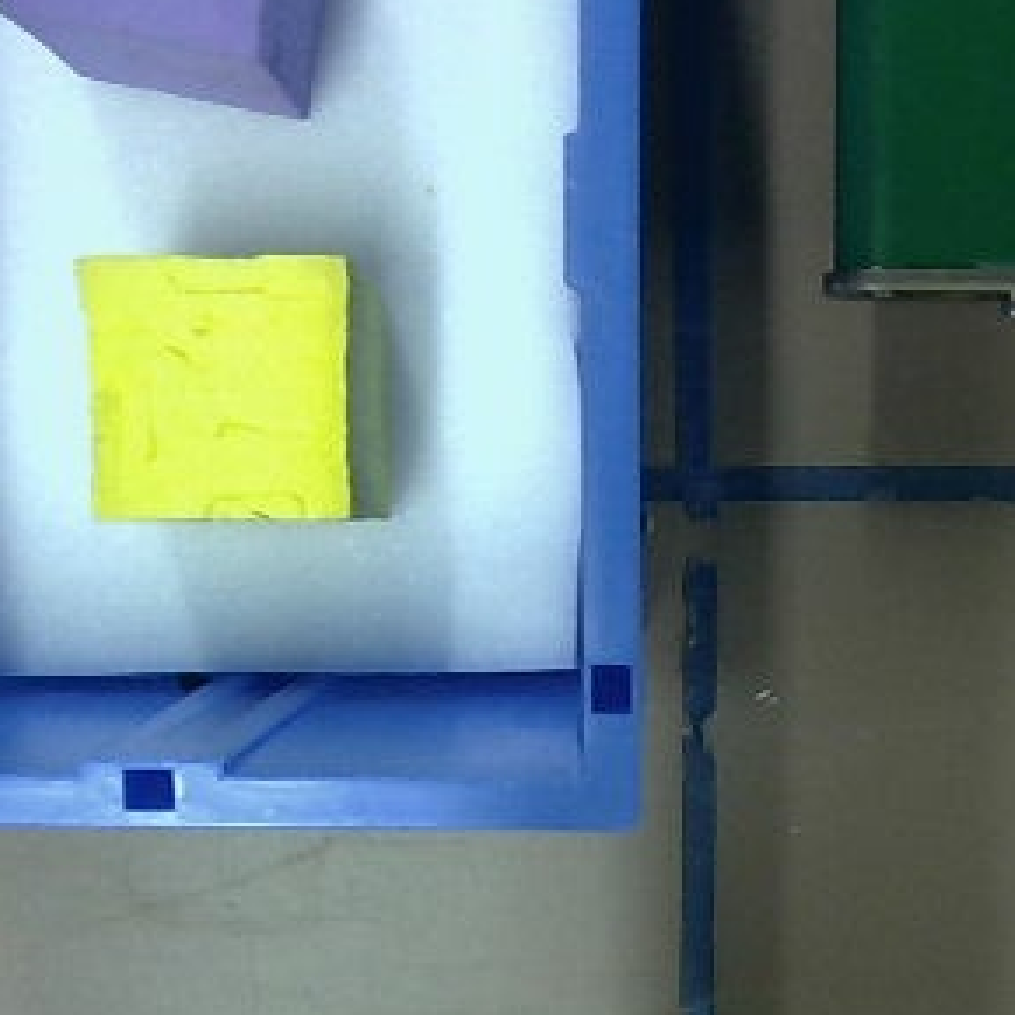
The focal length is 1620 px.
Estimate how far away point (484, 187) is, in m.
0.435
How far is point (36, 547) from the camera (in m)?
0.435
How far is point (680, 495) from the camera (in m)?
0.454
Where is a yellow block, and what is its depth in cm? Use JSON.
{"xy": [222, 355], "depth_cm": 38.6}
